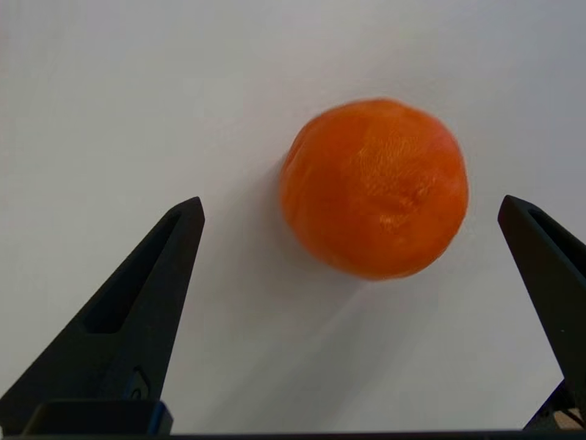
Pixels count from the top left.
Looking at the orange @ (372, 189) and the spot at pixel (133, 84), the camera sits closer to the orange @ (372, 189).
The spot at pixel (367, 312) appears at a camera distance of 0.208 metres.
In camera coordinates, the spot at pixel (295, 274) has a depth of 0.200 metres.
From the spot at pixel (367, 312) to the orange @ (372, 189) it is 0.101 metres.
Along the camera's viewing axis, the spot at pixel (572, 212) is 0.231 metres out.
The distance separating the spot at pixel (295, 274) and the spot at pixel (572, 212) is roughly 0.180 metres.
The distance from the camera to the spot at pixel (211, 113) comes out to 0.188 metres.
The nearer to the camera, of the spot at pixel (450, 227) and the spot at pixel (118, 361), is the spot at pixel (118, 361).
